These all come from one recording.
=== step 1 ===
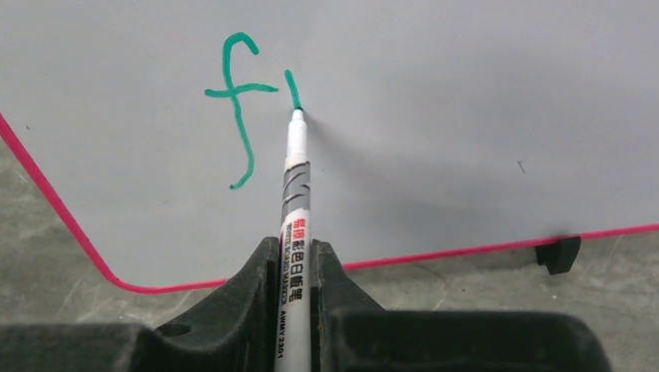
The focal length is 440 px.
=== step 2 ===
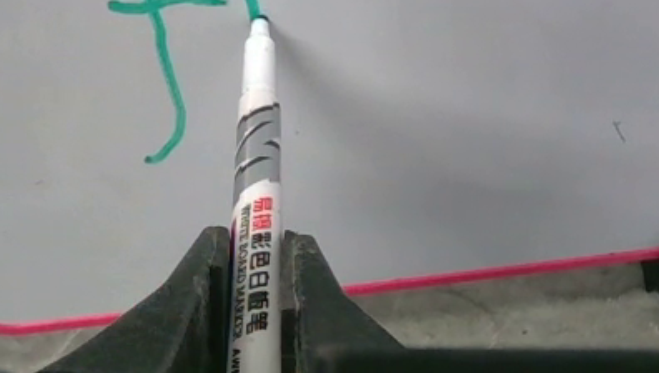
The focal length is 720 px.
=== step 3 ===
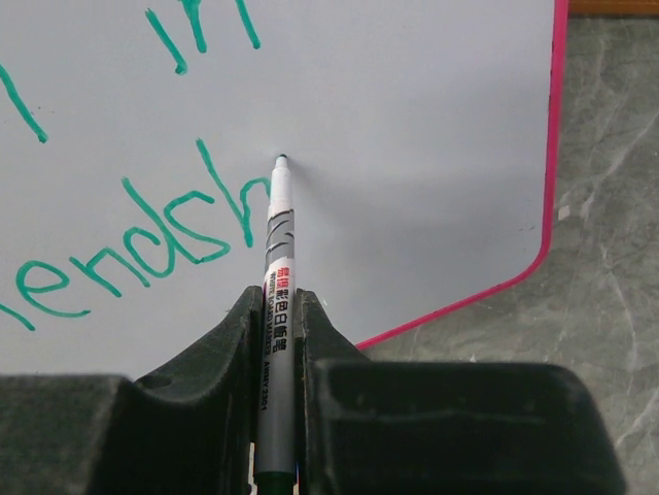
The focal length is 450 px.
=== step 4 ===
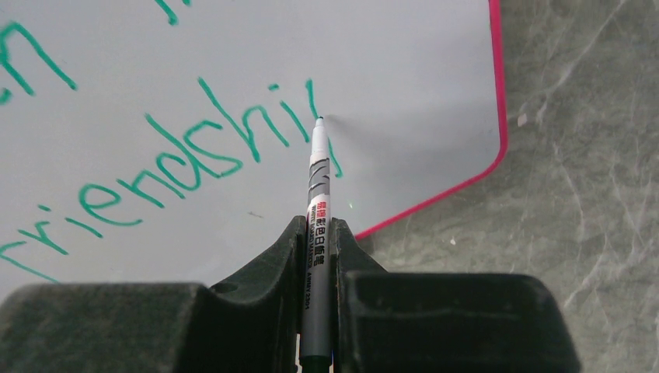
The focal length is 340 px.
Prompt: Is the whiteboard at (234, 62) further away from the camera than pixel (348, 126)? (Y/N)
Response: N.

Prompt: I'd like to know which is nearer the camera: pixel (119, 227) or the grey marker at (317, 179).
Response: The grey marker at (317, 179).

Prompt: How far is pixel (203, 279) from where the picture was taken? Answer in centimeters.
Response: 26 cm.

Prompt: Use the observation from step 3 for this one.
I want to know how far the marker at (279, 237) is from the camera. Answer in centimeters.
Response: 15 cm.

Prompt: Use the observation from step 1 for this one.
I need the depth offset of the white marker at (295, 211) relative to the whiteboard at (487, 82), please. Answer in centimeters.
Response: -5 cm.

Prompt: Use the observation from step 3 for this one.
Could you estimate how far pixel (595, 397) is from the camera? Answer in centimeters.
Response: 29 cm.

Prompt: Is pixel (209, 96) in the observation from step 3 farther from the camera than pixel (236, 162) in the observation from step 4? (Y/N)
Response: N.

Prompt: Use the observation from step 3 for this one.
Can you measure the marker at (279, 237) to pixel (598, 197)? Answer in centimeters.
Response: 27 cm.

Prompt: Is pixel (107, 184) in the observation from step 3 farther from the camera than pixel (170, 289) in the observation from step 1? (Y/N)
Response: N.

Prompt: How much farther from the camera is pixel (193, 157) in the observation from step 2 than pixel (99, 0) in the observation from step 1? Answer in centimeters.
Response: 7 cm.

